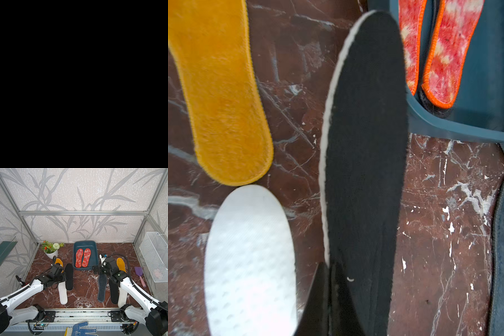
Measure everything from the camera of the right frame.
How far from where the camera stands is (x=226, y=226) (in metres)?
0.16

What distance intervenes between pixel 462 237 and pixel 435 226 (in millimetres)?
50

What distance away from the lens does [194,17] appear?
0.506 ft

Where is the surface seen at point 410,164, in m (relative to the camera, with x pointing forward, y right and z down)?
(0.231, 0.090, -0.004)

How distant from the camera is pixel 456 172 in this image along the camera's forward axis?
0.26m

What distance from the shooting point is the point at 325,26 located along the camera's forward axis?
20.0 centimetres

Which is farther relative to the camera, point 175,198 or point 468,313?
point 468,313

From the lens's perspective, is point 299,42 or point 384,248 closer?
point 384,248

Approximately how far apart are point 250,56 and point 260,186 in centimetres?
11.1

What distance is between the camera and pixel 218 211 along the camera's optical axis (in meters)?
0.16

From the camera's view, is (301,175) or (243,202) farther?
(301,175)

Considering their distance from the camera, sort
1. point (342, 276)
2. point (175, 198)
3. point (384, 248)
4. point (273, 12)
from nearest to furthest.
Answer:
point (342, 276) → point (384, 248) → point (175, 198) → point (273, 12)

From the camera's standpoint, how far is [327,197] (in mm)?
86

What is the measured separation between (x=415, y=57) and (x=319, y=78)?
0.12 m

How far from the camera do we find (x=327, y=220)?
87mm

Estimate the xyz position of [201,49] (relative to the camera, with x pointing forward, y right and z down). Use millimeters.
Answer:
(155, -113, -93)

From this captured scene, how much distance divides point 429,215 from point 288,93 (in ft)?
0.69

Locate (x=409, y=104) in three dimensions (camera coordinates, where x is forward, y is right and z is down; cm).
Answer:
(14.4, 5.6, -4.5)

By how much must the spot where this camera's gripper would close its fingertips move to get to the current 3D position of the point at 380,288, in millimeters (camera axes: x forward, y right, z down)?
(35, 32, 28)

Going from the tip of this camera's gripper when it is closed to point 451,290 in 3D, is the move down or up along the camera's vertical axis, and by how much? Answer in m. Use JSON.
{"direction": "down", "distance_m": 0.097}

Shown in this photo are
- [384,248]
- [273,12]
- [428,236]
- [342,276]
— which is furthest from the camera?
[428,236]

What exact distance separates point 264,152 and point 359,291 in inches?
4.97

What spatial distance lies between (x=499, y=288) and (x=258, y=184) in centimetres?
34.3

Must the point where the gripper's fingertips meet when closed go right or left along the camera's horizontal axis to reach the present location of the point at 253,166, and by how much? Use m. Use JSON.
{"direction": "left", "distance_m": 0.071}

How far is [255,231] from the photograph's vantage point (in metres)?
0.16

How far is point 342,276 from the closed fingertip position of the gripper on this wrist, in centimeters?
1.4

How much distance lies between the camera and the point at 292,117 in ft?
0.60
